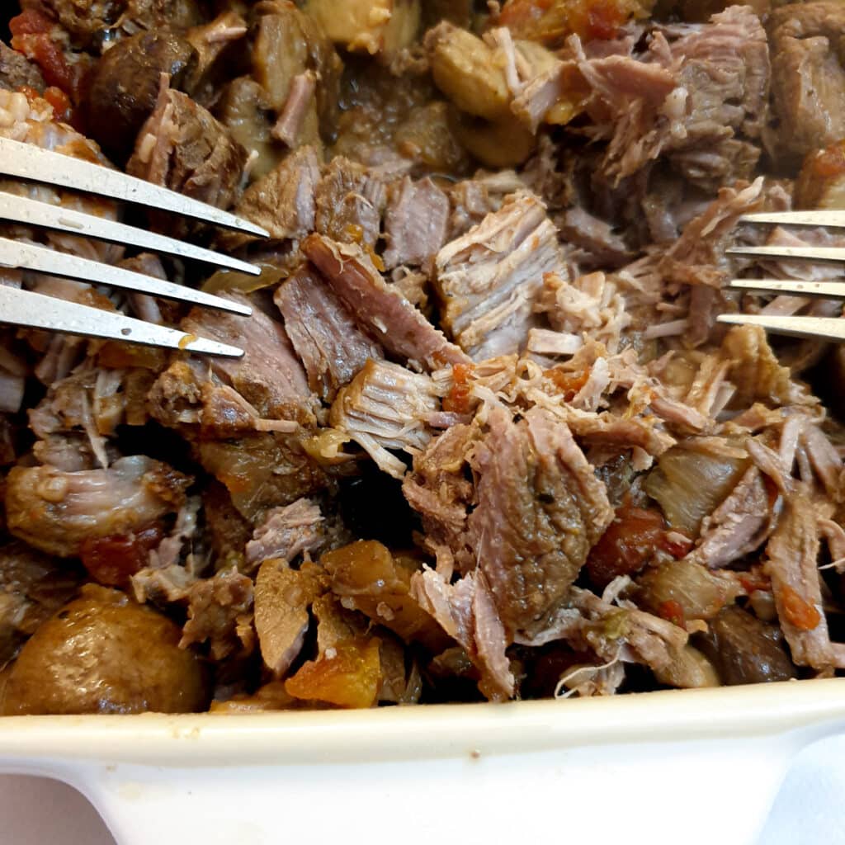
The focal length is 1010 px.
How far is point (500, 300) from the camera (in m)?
0.24
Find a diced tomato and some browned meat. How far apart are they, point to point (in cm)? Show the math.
Diced tomato: at (44, 49), depth: about 24.4 cm
Browned meat: at (533, 515), depth: about 19.4 cm
Offset in the image plane: about 15.5 cm
Depth offset = 24.4 - 19.4 = 5.0 cm
Distance = sqrt(offset in the image plane^2 + depth offset^2) = sqrt(15.5^2 + 5.0^2) = 16.3 cm
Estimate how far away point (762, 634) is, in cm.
20.7
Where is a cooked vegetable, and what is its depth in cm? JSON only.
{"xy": [134, 86], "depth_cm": 22.8}
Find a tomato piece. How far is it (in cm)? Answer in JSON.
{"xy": [625, 544], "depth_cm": 21.2}
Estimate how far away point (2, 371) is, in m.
0.21
